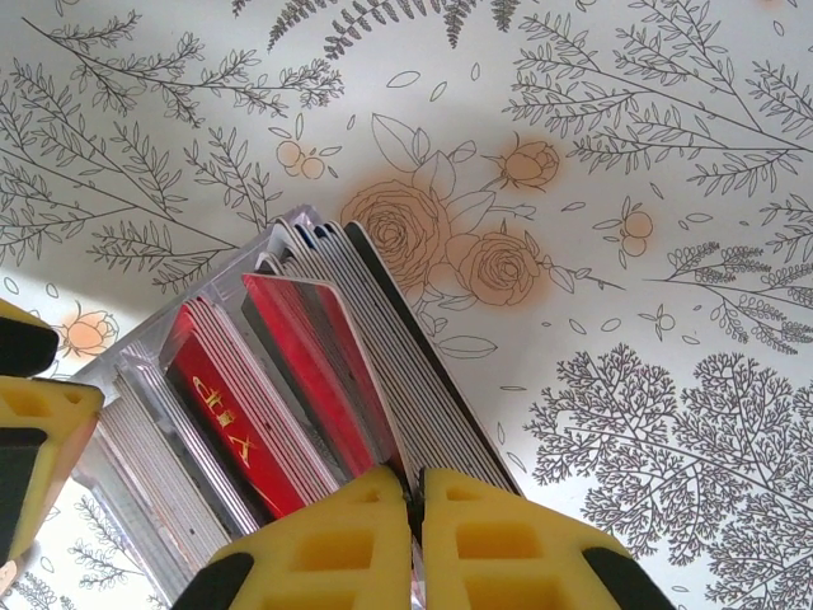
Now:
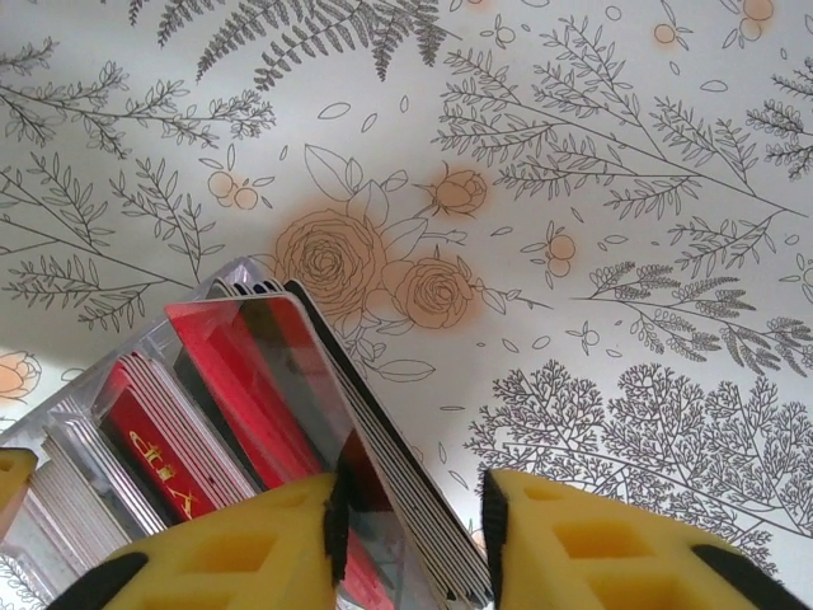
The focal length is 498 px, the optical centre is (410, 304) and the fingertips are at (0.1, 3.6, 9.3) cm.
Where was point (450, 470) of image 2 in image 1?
[508, 452]
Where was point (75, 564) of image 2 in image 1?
[140, 499]
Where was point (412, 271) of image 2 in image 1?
[477, 245]
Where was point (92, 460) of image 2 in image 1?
[158, 402]
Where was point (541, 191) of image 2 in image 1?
[618, 164]
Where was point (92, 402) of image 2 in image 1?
[159, 348]
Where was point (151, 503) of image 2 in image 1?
[209, 447]
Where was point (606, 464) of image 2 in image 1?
[676, 457]
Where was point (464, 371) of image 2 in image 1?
[527, 351]
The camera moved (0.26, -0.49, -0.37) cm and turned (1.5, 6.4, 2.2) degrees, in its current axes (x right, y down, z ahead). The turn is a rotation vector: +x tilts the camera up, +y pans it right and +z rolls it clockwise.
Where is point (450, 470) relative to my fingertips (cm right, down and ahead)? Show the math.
Match in image 1: (508, 452)
Lens distortion: small
Corrected for the turn = (508, 452) rotated by (-1.5, -6.4, -2.2) degrees = (458, 461)
Disparity in y = 461 - 470 = -9 px, too small to triangulate
Depth ≈ 18.6 cm
Right of the camera = (x - centre x) × depth / focal length = (450 - 410) × 18.6 / 498 = 1.5 cm
Down from the camera = (y - centre y) × depth / focal length = (470 - 304) × 18.6 / 498 = 6.2 cm
Offset = (right, down, depth) - fingertips = (1.5, 6.2, 18.6) - (0.1, 3.6, 9.3) = (1.4, 2.6, 9.3) cm
Would the fingertips close on that exact spot? no
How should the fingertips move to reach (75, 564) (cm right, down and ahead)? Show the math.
Match in image 1: (140, 499)
Lens distortion: too large to triangulate
Depth ≈ 12.5 cm
Right of the camera = (x - centre x) × depth / focal length = (75 - 410) × 12.5 / 498 = -8.4 cm
Down from the camera = (y - centre y) × depth / focal length = (564 - 304) × 12.5 / 498 = 6.5 cm
Offset = (right, down, depth) - fingertips = (-8.4, 6.5, 12.5) - (0.1, 3.6, 9.3) = (-8.5, 2.9, 3.2) cm
Would the fingertips close on that exact spot? no
